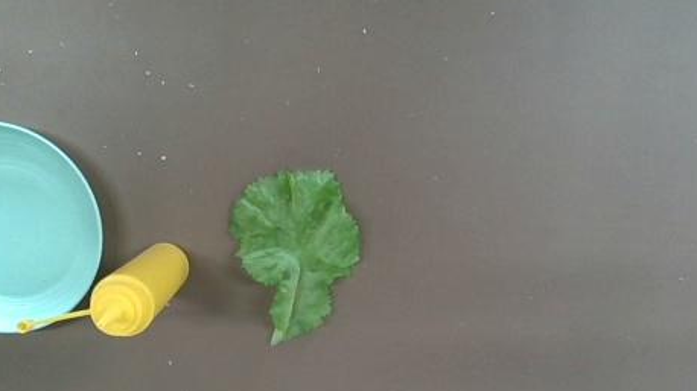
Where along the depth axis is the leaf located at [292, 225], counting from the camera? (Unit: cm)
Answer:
The camera is 54.6 centimeters from the leaf located at [292, 225].
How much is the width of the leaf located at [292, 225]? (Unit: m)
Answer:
0.109 meters or so.
